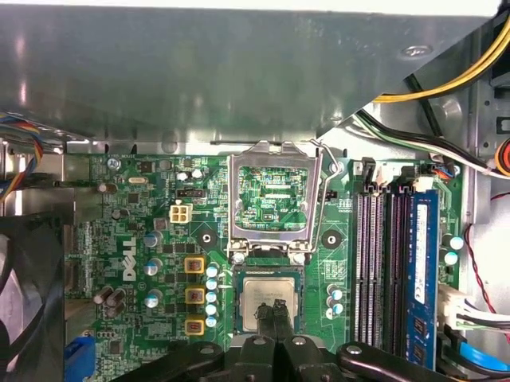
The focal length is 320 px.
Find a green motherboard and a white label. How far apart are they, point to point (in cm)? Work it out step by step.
Green motherboard: at (135, 238), depth ≈ 18.9 cm
White label: at (422, 208), depth ≈ 17.0 cm
Offset in the image plane ≈ 16.4 cm
Depth offset = 18.9 - 17.0 = 1.9 cm
Straight-line distance = √(offset in the image plane² + depth offset²) = √(16.4² + 1.9²) = 16.5 cm
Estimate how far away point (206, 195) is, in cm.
18.9
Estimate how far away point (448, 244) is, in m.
0.187
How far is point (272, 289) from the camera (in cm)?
18.5
